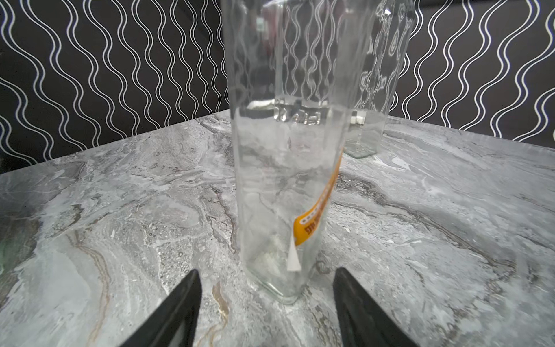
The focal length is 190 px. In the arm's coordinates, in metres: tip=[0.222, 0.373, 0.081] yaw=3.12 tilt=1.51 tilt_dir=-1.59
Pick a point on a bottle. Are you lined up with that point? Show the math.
Bottle: pixel (396, 16)
Spot straight below the gripper: below the image
Gap right in the image ≈ 0.156 m
Gap up in the image ≈ 0.237 m
Image right, in the arm's axes = (cos(yaw), sin(yaw)) = (cos(3.12), sin(3.12)) = (-1.000, 0.022)
Image up, in the arm's axes = (-sin(yaw), cos(yaw)) = (-0.022, -1.000)
Move = gap right × image right + gap up × image up = 0.156 × (-1.000, 0.022) + 0.237 × (-0.022, -1.000) = (-0.161, -0.234) m
Target = tip + move = (0.222, 0.373) + (-0.161, -0.234) = (0.061, 0.139) m
Length of the move = √((-0.161)² + (-0.234)²) = 0.284 m
Lined up (within 0.02 m)? 0.284 ≥ 0.02, so no
